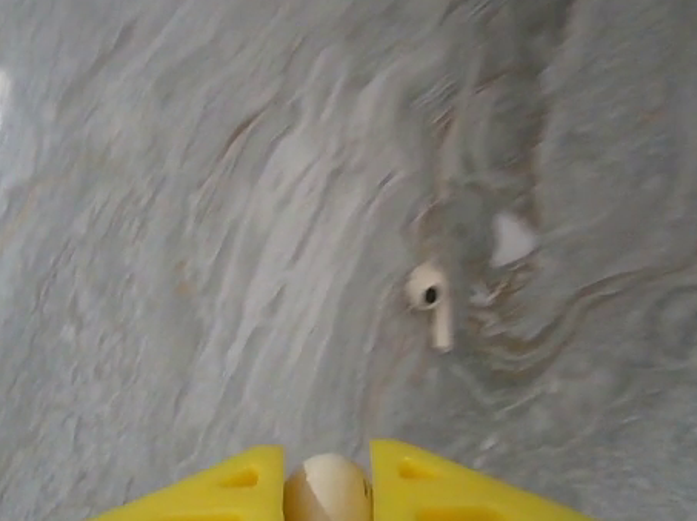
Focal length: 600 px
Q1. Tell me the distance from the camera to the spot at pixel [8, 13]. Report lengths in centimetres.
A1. The camera is 21.0 cm from the spot at pixel [8, 13].

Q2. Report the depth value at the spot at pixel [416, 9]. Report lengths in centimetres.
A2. I'd estimate 25.3 cm.

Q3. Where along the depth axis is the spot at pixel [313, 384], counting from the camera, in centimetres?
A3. Maybe 20.7 cm.

